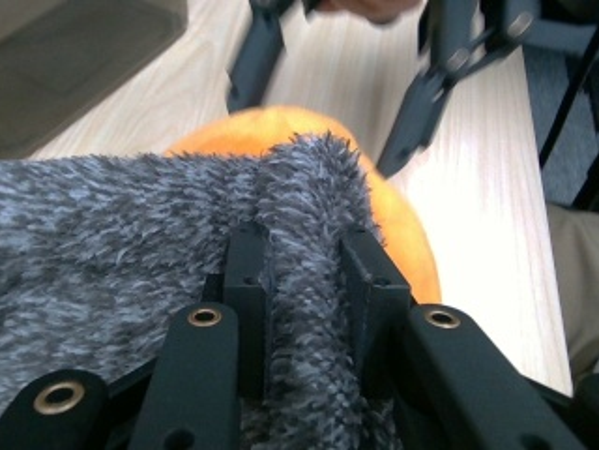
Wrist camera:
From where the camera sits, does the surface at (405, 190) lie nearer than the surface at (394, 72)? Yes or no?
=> Yes.
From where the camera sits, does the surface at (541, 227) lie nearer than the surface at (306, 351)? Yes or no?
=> No.
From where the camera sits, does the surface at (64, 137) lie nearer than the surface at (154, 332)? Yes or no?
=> No.
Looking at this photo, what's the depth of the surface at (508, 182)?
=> 25.4 cm or so.
